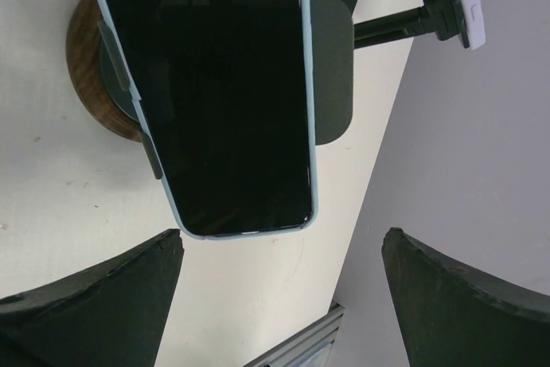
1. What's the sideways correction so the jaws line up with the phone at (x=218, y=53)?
Left by 2.6 cm.
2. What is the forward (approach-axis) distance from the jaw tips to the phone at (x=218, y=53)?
4.9 cm.
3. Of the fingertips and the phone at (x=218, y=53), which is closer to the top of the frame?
The phone at (x=218, y=53).
